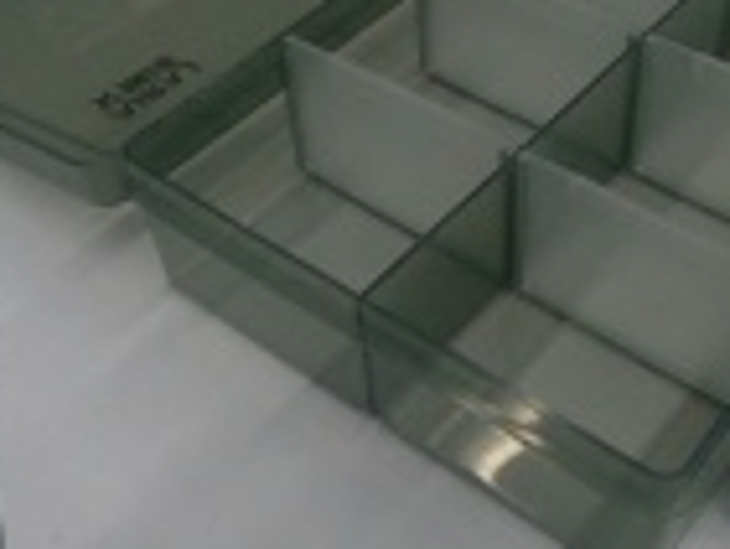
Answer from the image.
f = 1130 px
Looking at this photo, what's the depth of the box seen at (660,277), in cm?
21.7 cm.
Taking 10 cm as the threshold, is the point at (209,448) beyond it from the camera? (yes/no)
Yes.
How far is the point at (365,235) from me, looking through this camera, in cm?
26.9 cm.
